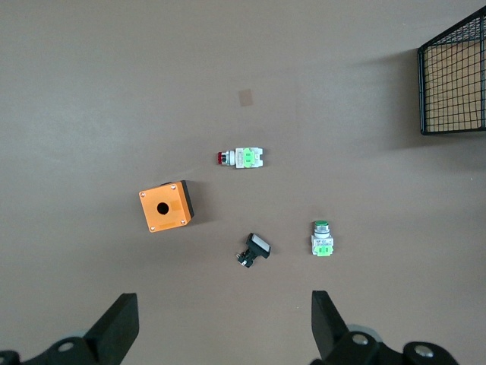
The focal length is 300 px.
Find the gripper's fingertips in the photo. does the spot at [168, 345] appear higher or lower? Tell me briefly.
The spot at [168, 345] is lower in the photo.
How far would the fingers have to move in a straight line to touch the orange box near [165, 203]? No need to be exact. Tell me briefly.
I'd put it at 379 millimeters.
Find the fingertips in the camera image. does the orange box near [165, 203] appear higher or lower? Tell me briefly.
The orange box near [165, 203] is higher in the camera image.
